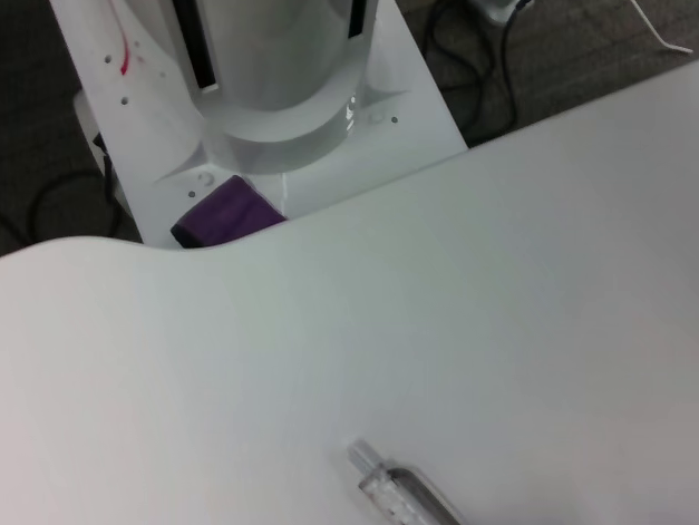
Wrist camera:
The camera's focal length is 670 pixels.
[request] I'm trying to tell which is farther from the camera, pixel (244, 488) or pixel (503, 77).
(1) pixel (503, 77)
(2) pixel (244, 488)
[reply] (1) pixel (503, 77)
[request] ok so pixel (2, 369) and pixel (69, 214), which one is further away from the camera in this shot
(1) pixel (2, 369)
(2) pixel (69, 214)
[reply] (2) pixel (69, 214)
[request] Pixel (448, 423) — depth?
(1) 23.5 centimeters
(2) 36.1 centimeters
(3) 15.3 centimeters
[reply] (1) 23.5 centimeters
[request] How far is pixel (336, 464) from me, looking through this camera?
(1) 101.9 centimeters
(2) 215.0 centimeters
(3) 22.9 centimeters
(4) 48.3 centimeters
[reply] (3) 22.9 centimeters
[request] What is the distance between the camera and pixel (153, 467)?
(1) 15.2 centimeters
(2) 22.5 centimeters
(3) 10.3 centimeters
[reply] (2) 22.5 centimeters
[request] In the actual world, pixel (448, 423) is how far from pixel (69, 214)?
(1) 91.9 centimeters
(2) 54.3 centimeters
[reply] (1) 91.9 centimeters
